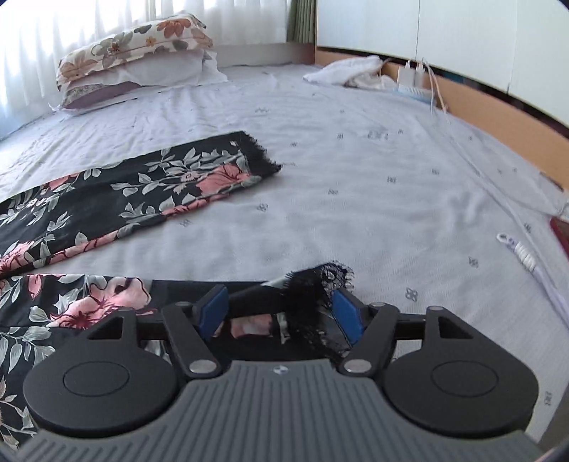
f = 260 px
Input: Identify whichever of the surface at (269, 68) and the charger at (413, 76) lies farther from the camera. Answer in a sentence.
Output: The surface at (269, 68) is farther.
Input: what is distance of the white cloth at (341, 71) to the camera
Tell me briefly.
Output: About 811 millimetres from the camera.
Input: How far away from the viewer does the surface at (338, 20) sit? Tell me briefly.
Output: Roughly 1014 millimetres from the viewpoint.
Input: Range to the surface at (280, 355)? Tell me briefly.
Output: Around 152 millimetres.
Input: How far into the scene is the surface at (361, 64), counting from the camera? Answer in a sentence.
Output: I'd estimate 833 millimetres.
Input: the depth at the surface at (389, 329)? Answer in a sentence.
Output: Its depth is about 73 millimetres.
